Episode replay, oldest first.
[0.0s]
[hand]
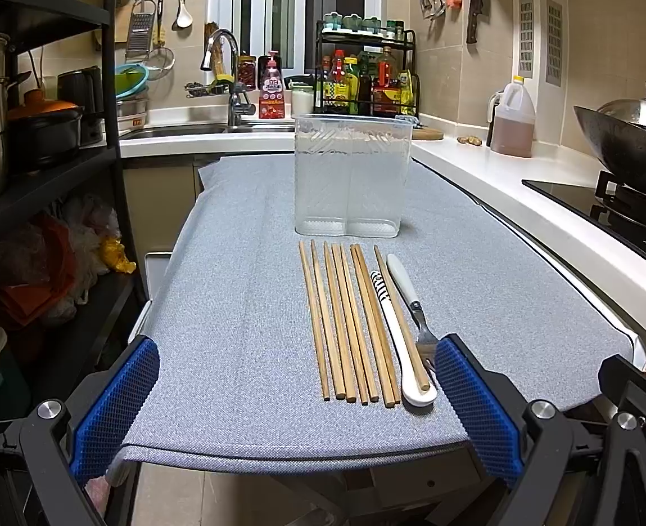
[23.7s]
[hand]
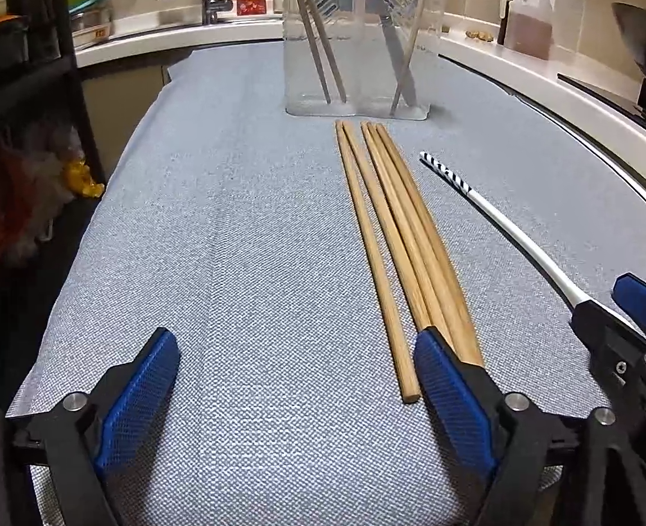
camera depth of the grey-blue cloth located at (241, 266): 6 inches
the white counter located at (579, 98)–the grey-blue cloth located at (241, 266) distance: 17 inches
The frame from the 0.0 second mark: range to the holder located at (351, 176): 17 inches
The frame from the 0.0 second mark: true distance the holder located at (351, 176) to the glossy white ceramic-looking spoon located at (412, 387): 11 inches
